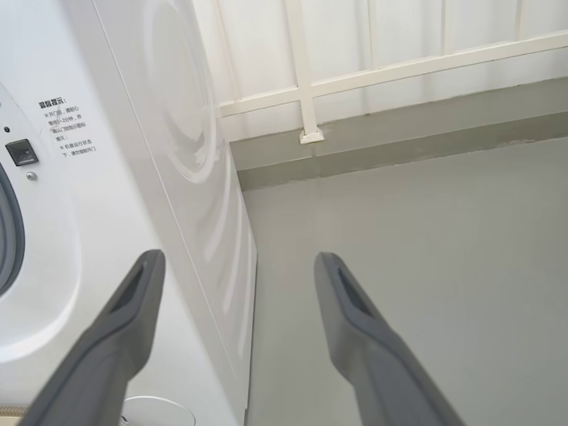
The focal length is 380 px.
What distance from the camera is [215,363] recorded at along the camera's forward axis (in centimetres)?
44.2

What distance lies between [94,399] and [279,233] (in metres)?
0.88

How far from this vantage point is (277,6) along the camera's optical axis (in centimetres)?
99.4

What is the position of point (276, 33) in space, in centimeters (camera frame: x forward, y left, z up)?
(103.1, 2.1, 48.8)

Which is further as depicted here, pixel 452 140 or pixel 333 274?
pixel 452 140

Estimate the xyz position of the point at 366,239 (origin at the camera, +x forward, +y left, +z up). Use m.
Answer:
(0.865, -0.174, -0.057)

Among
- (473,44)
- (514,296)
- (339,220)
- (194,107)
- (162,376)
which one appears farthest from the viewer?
(473,44)

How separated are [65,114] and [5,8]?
0.257 feet

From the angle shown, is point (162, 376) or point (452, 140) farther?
point (452, 140)

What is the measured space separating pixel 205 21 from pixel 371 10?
43.1 centimetres

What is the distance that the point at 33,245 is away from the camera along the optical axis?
0.35m

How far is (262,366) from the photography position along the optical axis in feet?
2.07

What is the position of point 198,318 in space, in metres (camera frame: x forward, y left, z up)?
(0.404, 0.091, -0.112)

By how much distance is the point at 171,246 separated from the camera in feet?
1.17

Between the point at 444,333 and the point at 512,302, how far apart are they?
12.7cm

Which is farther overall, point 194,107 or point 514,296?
point 514,296

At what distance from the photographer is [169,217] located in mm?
360

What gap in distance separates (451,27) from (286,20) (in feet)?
1.40

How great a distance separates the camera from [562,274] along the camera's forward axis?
696 millimetres

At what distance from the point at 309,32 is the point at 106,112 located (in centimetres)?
90.7

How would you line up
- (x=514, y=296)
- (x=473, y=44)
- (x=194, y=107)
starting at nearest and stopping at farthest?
(x=194, y=107) → (x=514, y=296) → (x=473, y=44)

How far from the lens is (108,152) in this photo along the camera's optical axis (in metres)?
0.28

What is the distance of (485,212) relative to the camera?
2.880 feet
